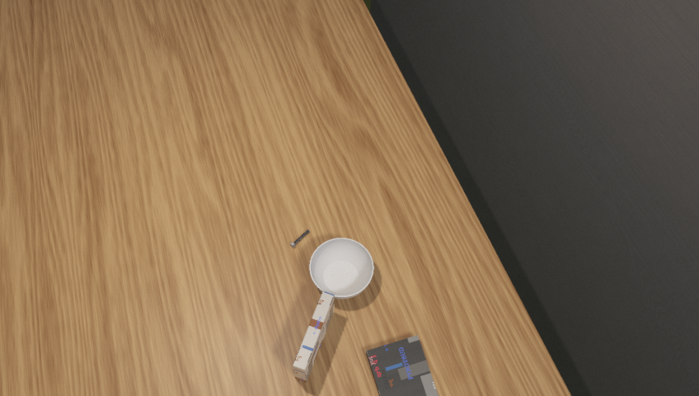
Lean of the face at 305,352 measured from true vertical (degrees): 89 deg
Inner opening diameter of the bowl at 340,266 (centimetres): 8.7 cm
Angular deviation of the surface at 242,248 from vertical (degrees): 90 deg
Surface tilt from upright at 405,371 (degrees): 82 deg
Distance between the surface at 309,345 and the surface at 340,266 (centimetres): 15.4 cm
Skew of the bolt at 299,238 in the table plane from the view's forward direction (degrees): 39 deg
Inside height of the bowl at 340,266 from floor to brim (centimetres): 3.6 cm
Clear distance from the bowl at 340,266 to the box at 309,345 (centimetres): 0.7 cm
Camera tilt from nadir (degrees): 31 deg
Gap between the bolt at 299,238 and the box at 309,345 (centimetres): 10.3 cm
